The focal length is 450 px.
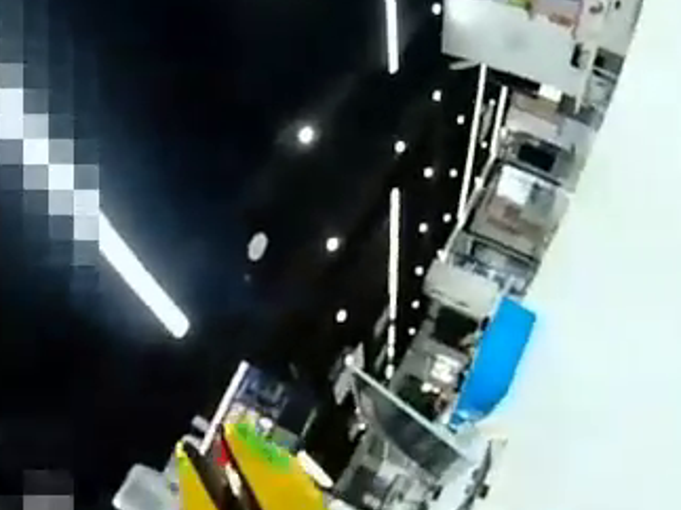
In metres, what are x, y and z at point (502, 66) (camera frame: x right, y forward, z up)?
(1.971, 4.948, 2.446)

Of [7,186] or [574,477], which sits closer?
[574,477]

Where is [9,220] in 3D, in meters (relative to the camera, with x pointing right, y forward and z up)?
(-1.723, 1.892, 0.299)

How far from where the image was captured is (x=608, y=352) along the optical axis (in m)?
0.30

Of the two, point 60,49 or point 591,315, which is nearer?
point 591,315

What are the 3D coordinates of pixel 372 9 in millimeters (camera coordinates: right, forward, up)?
(324, 3943, 2482)

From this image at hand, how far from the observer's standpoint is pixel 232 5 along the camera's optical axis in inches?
104.90

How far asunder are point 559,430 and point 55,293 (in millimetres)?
2724

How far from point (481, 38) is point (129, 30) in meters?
4.12

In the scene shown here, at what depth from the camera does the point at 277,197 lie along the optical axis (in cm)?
389.4

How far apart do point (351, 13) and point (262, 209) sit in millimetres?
2041

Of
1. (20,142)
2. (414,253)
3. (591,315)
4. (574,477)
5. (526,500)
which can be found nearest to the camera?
(574,477)

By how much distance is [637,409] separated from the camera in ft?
0.65

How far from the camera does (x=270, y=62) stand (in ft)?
10.56

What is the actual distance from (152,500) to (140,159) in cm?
207.9

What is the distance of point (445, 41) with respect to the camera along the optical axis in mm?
5216

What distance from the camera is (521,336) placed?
88.3cm

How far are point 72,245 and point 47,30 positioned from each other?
1286 mm

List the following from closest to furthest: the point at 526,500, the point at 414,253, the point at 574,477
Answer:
the point at 574,477
the point at 526,500
the point at 414,253

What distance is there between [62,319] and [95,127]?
3.914 ft

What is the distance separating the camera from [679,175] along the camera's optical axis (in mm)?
271

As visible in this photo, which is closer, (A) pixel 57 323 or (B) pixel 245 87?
(A) pixel 57 323

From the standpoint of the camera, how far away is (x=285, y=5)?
306.3 centimetres
